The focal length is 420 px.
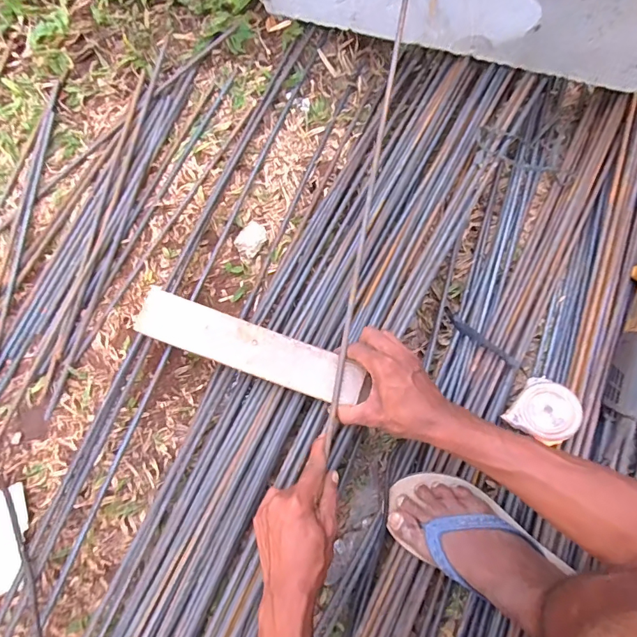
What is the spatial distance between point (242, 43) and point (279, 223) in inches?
12.14

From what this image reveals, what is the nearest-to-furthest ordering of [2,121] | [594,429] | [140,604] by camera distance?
1. [140,604]
2. [594,429]
3. [2,121]

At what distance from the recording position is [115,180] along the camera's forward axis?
0.616m

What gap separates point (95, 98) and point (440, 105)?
53.2cm

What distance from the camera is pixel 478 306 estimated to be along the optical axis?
0.617m

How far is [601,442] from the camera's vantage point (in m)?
0.551

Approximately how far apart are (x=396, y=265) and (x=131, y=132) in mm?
434

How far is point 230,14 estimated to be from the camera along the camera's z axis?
679 millimetres

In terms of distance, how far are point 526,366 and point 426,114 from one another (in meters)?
0.399

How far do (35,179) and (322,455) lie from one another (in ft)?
1.905

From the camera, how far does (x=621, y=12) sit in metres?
0.519

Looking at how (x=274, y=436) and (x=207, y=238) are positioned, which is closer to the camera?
(x=274, y=436)

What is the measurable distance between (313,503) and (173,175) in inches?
19.70

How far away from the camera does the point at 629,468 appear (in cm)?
56.9

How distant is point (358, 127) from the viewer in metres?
0.704

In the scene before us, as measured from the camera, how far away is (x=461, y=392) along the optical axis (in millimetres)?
593

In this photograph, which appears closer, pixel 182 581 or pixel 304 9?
pixel 182 581

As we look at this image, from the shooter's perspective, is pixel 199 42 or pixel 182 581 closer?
pixel 182 581

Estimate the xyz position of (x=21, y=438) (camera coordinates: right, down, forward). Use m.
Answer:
(-0.406, 0.164, 0.576)

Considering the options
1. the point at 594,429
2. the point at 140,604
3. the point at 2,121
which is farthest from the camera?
the point at 2,121

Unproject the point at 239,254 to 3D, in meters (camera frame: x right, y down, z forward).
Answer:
(-0.117, -0.094, 0.627)

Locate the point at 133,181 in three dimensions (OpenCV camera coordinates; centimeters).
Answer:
(-27.3, -20.2, 62.3)

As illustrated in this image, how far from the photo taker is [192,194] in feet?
2.061
